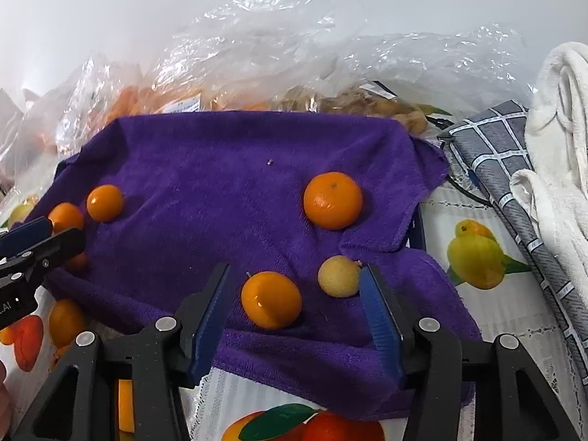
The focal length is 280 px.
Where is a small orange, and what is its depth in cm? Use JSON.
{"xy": [271, 299], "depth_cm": 13.7}
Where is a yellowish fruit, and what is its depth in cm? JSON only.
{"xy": [339, 276], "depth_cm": 15.1}
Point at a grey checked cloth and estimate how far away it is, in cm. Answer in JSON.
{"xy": [523, 215], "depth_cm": 16.0}
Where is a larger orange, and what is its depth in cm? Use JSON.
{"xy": [332, 200], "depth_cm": 18.4}
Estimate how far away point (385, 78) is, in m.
0.220
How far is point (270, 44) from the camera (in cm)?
28.6
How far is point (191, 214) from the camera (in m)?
0.215
